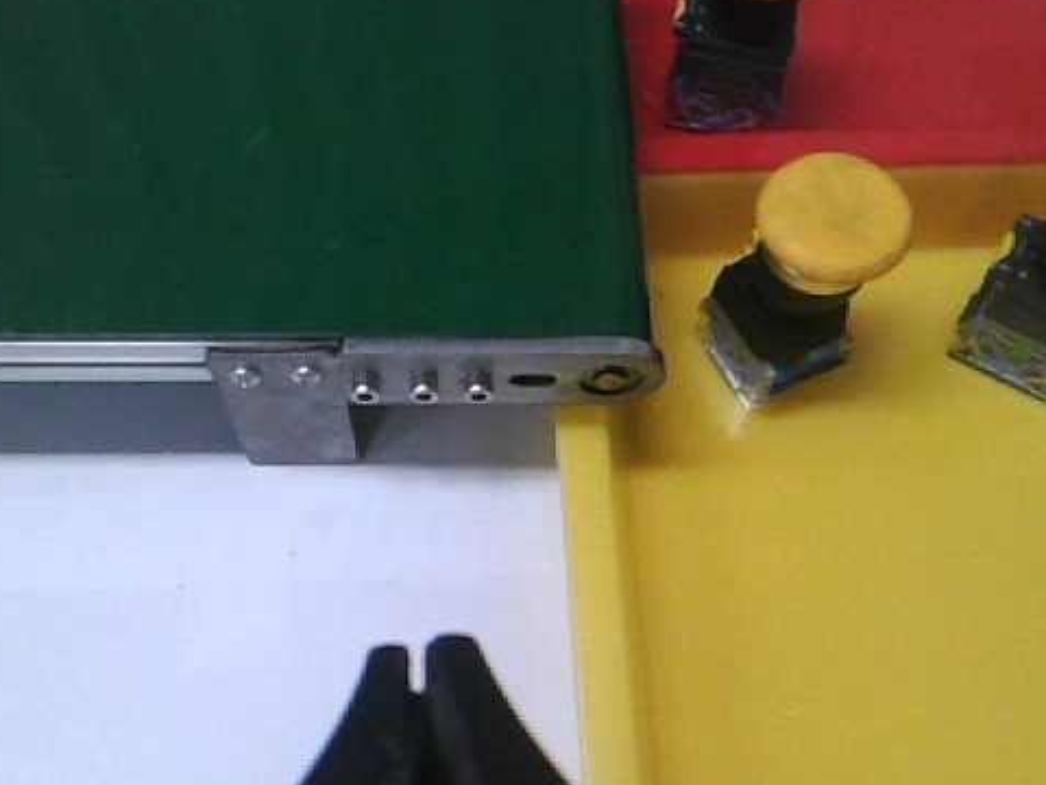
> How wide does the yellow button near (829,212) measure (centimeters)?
3.7 centimetres
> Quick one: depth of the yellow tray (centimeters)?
30.3 centimetres
